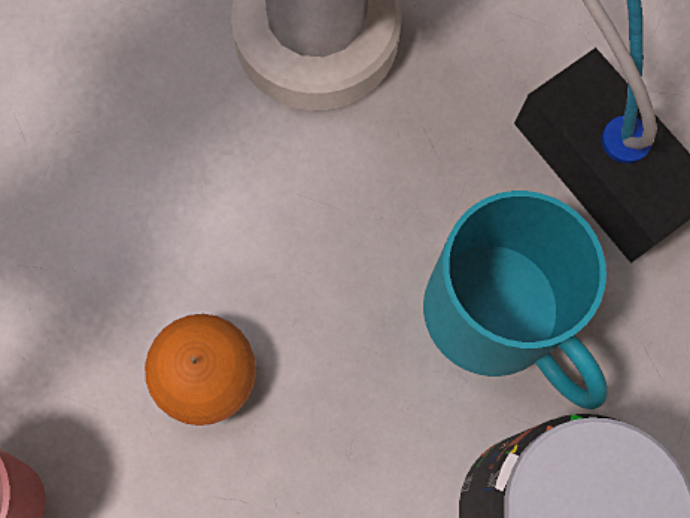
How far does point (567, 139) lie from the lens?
1.903ft

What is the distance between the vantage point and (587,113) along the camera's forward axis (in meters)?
0.582

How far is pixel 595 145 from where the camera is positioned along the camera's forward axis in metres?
0.578

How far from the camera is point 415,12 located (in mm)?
650

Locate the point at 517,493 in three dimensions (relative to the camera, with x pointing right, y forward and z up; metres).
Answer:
(0.073, 0.438, -0.099)

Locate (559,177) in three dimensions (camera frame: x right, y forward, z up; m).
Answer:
(0.130, 0.623, 0.050)

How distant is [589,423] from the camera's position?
445 mm

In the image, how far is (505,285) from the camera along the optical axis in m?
0.604

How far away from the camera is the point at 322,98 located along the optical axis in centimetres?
61.1

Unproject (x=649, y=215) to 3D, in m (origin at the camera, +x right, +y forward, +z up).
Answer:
(0.168, 0.568, 0.025)

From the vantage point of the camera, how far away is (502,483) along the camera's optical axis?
17.94 inches

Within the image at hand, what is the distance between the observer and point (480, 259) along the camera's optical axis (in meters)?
0.607

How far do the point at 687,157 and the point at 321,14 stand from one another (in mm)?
221
